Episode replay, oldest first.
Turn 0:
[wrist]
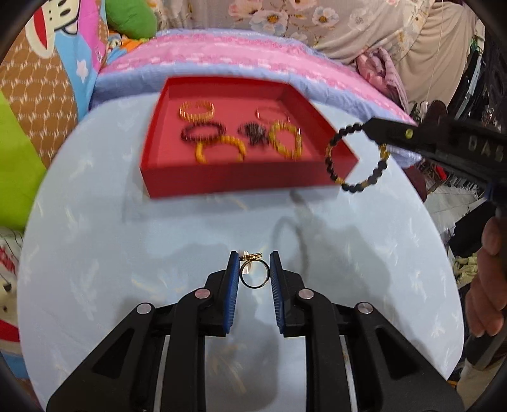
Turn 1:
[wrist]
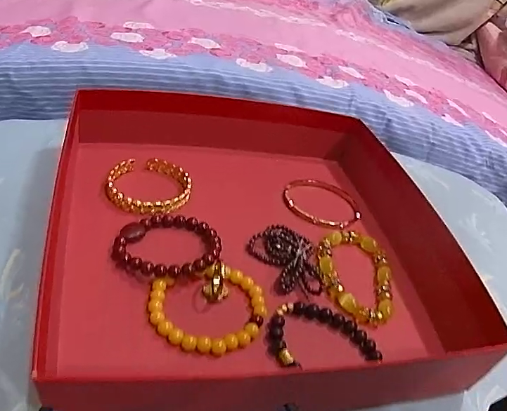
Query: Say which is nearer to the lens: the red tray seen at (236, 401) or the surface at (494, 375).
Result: red tray seen at (236, 401)
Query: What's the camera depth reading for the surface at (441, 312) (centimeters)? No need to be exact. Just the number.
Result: 26
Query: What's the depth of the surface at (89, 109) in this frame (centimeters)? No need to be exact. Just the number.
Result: 31
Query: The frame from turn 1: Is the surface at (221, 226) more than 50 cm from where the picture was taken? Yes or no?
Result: no
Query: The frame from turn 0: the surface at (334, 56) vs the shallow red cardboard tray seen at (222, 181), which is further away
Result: surface at (334, 56)
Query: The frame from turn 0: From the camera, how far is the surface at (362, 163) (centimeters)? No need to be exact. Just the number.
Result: 30
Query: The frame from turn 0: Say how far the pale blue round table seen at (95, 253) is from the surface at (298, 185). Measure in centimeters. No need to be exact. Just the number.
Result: 23
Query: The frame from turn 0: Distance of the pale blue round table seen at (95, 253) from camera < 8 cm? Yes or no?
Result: no
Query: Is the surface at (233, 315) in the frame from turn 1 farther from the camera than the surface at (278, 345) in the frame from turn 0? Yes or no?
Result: yes
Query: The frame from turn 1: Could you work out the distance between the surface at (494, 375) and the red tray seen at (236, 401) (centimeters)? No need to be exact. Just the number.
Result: 20
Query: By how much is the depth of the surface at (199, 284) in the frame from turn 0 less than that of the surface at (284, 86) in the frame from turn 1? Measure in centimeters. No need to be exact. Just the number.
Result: 29
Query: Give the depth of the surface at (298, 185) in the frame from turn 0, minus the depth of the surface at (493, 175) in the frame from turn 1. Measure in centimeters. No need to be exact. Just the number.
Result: -31
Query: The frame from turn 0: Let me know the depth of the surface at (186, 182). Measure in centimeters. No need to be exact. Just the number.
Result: 17
